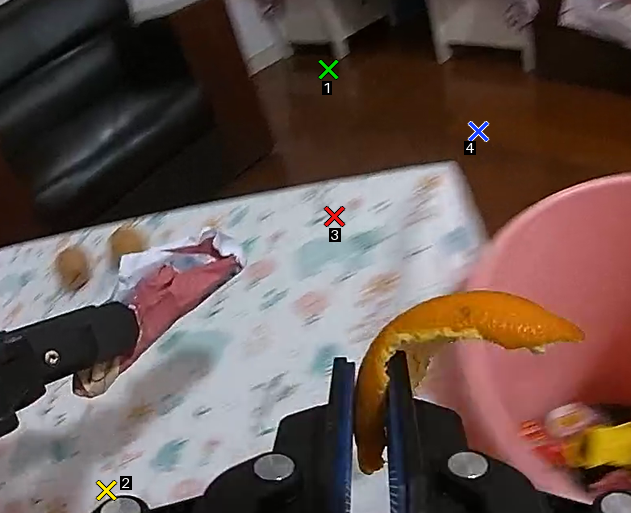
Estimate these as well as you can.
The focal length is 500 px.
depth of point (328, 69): 198.2 cm
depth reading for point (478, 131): 131.9 cm
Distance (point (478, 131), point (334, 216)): 110.0 cm
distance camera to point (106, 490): 24.9 cm
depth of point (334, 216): 36.4 cm
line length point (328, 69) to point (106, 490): 196.8 cm
